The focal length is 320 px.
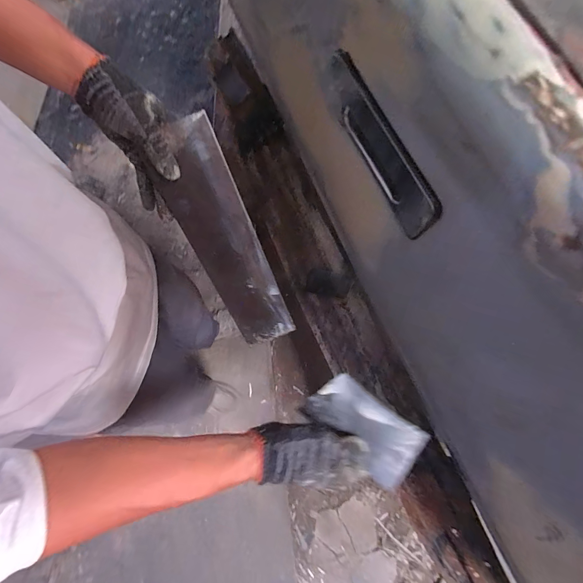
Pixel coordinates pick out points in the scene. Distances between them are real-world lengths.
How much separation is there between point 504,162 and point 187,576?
148.5 centimetres

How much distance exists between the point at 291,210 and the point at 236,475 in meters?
0.753

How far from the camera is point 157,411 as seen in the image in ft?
1.895

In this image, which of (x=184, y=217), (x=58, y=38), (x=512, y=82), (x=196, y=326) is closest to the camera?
(x=512, y=82)

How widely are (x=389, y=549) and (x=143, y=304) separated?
1.134m

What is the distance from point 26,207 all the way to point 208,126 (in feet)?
0.664

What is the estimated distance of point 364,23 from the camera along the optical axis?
0.297 m

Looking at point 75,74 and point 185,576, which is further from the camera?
point 185,576

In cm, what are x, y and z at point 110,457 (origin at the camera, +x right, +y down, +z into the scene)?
(-17.9, 16.4, 32.0)

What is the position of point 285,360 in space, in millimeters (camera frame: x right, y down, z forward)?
(-25, 277, 1307)

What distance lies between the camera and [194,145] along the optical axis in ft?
1.228

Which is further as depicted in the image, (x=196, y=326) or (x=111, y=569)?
(x=111, y=569)

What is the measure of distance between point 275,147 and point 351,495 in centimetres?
117.7

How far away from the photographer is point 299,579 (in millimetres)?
1056

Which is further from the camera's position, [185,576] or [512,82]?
[185,576]

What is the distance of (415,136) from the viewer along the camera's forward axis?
11.66 inches

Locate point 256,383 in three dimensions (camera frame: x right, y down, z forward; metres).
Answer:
(-0.136, 0.355, 1.246)

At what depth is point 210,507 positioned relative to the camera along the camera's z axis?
3.910ft

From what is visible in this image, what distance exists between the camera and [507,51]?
0.624 feet

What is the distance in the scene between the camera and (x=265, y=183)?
3.121 feet

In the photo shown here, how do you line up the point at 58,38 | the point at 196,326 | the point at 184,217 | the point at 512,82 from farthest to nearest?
the point at 196,326 → the point at 184,217 → the point at 58,38 → the point at 512,82

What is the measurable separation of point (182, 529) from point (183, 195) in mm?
1265

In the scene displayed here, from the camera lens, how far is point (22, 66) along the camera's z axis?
1.016 ft
